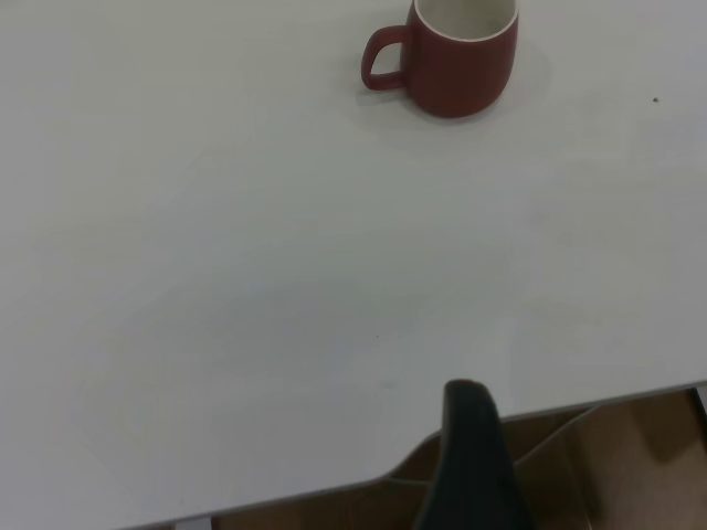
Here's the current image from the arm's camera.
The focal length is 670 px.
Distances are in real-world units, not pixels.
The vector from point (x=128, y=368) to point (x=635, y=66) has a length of 49.3cm.
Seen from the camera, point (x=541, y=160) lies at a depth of 56.0cm.
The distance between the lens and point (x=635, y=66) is 60.4cm.
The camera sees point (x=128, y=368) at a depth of 48.0cm.
